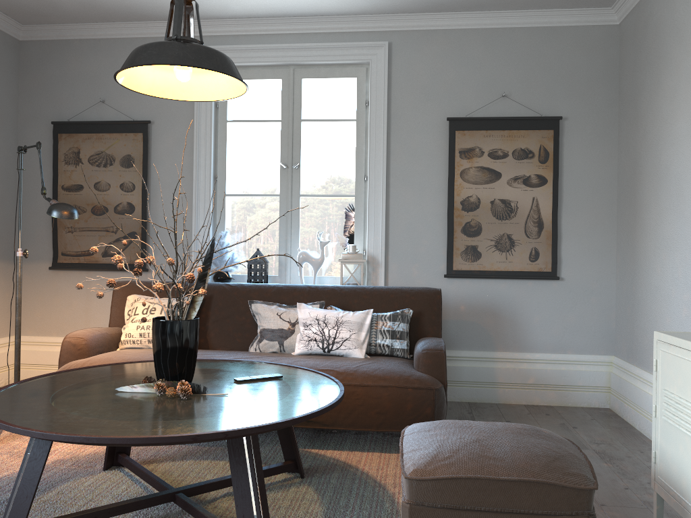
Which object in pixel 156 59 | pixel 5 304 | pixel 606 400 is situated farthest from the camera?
pixel 5 304

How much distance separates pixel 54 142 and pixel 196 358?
10.0 ft

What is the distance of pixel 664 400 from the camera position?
207cm

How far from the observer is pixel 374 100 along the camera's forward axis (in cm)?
433

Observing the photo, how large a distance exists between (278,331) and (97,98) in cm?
247

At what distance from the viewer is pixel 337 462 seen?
2901mm

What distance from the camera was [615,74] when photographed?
4.15 m

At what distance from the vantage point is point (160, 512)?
2.29 meters

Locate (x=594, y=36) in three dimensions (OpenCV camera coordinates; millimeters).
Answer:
(1732, -1521, 4167)

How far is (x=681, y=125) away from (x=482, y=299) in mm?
1682

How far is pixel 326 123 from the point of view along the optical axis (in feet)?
14.5

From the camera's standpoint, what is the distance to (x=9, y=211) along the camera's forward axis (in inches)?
180

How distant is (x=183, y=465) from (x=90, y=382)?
688 millimetres

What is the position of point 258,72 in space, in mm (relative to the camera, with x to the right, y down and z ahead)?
(-654, -1368, 4480)

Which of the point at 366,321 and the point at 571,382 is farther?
the point at 571,382

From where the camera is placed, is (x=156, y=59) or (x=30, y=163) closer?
(x=156, y=59)

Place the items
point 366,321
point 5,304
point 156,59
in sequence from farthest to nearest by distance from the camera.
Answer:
point 5,304, point 366,321, point 156,59

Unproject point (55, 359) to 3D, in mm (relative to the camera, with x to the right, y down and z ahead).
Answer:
(-2212, 800, 4567)

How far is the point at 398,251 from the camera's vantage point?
432 cm

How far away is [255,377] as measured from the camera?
2.50m

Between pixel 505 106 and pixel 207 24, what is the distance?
2.26 m

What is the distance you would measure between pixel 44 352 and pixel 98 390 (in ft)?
8.85

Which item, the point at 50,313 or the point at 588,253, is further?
the point at 50,313
